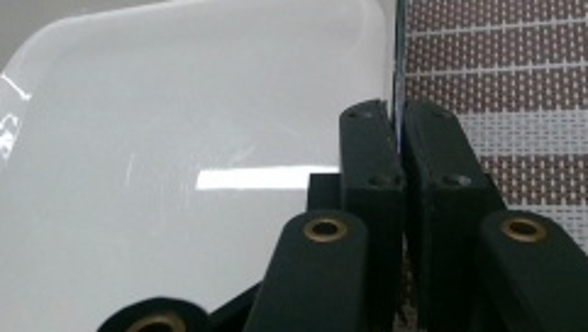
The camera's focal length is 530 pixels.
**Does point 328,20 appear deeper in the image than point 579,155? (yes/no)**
yes

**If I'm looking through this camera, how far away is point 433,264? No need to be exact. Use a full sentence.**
The camera sees point 433,264 at a depth of 7 cm.

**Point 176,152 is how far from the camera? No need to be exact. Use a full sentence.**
The distance from the camera to point 176,152 is 15 cm.

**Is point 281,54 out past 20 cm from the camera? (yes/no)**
no

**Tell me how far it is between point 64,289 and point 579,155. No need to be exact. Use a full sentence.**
In the real scene, point 64,289 and point 579,155 are separated by 13 cm, point to point.

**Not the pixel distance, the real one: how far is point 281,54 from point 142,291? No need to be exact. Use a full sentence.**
A string stretched from point 281,54 to point 142,291 would measure 7 cm.

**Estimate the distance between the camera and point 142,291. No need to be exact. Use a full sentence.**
The picture puts point 142,291 at a depth of 13 cm.

